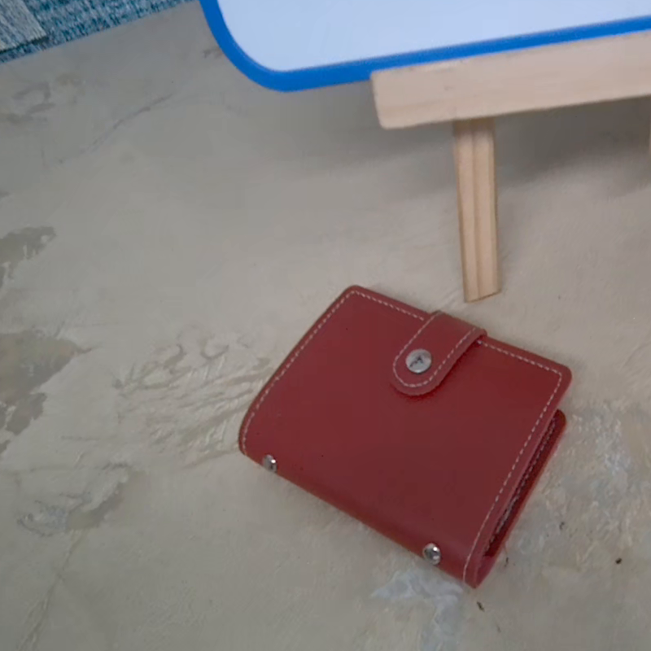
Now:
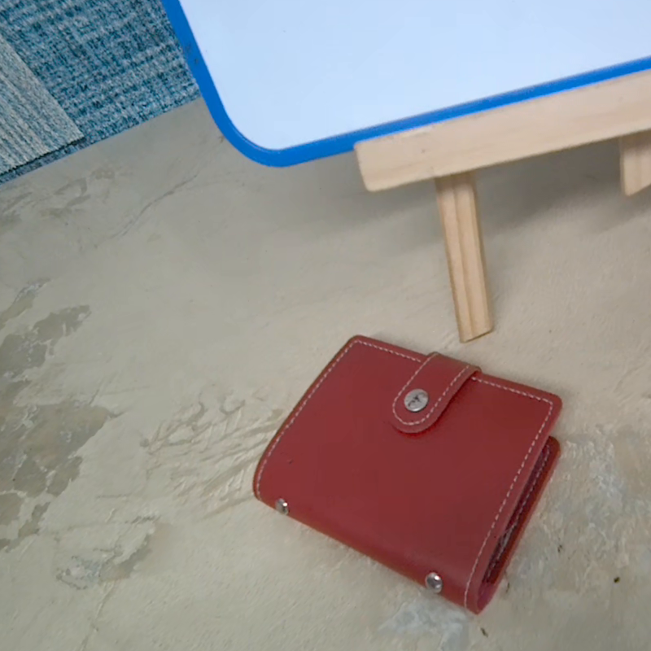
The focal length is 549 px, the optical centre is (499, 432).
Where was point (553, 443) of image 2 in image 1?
[560, 416]
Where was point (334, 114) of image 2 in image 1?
[347, 37]
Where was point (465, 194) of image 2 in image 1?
[485, 141]
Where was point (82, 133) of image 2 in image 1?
[44, 31]
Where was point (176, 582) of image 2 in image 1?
[152, 535]
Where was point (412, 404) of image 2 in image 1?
[414, 364]
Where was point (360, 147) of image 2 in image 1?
[377, 78]
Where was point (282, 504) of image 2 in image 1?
[270, 460]
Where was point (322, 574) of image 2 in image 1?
[310, 537]
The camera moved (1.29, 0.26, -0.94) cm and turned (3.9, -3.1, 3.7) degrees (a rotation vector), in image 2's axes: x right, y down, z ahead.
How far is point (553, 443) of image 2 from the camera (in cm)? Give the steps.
Match in image 1: (560, 416)
Lens distortion: small
With the camera's turn undone = (560, 416) rotated by (-3.9, 3.1, -3.7) degrees = (590, 448)
Disparity in x = 590 - 553 = 37 px
Pixels from centre = 590 - 499 = 91 px
Depth = (focal length * move right - pixels from centre * move ahead) / disparity = (549 * 1.29 - 91 * (-0.94)) / 37 = (708.21 - (-85.54)) / 37 = 793.75 / 37 = 21.5 cm
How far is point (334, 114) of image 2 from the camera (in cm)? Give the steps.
Match in image 1: (347, 37)
Lens distortion: small, but non-square pixels can throw off triangulation
Estimated depth: about 19.4 cm
